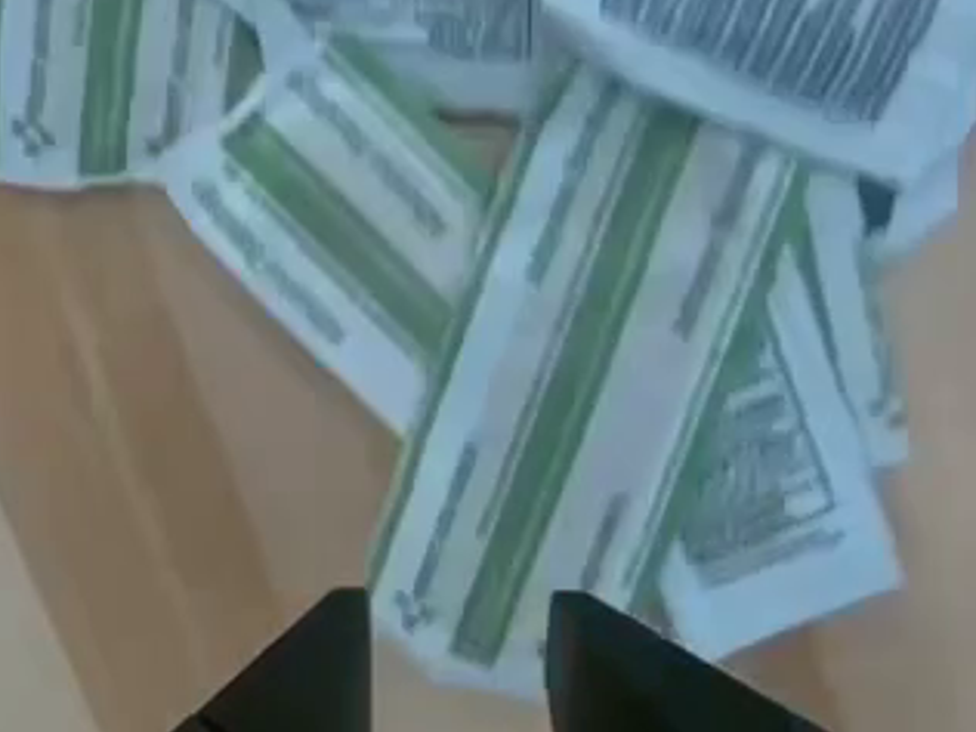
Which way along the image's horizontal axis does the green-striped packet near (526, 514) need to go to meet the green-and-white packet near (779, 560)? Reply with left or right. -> right
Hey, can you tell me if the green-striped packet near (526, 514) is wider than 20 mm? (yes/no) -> yes
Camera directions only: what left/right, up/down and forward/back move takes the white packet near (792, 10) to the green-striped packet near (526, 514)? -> left by 30 mm, down by 64 mm, forward by 19 mm
